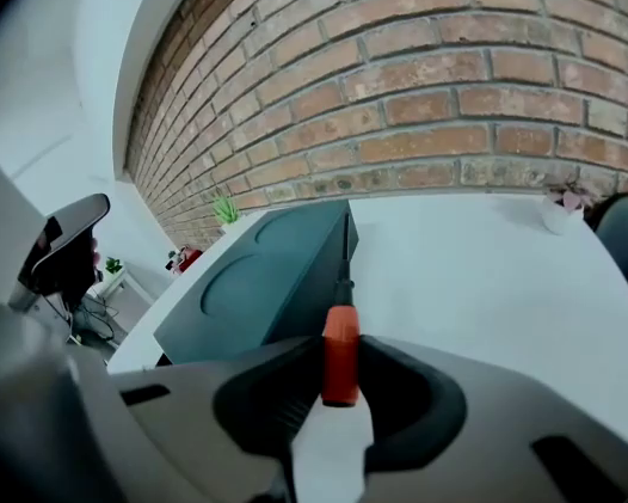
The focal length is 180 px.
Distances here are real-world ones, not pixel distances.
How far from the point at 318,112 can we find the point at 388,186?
20.2cm

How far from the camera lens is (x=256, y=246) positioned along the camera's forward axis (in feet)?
0.693

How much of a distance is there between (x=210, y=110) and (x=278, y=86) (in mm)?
258

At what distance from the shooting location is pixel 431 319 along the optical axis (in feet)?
0.450

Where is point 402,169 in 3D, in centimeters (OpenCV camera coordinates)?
(16.1, -15.4, 28.8)

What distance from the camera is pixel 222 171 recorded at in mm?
548

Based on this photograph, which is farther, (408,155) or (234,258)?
(408,155)

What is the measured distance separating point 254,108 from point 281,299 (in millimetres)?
439

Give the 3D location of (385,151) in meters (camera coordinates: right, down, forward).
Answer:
(0.126, -0.185, 0.285)

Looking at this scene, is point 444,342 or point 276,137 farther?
point 276,137

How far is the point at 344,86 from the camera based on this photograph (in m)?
0.240

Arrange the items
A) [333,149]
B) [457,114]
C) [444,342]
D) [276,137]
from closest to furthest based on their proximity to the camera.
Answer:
[444,342] → [457,114] → [333,149] → [276,137]

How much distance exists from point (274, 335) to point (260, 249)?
4.37 inches

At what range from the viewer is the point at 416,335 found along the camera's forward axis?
134 mm

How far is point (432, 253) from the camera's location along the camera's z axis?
190 millimetres

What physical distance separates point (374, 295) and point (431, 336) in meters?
0.072

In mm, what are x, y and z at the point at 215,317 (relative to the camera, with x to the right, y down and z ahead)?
(-83, 55, 141)

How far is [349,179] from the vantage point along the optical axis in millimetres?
360

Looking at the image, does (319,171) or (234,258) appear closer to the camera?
(234,258)

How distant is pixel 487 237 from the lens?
0.167 meters

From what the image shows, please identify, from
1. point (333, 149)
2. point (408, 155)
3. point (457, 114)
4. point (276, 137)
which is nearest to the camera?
point (457, 114)

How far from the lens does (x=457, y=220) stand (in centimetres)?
21.2

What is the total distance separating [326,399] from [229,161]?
60.7 centimetres
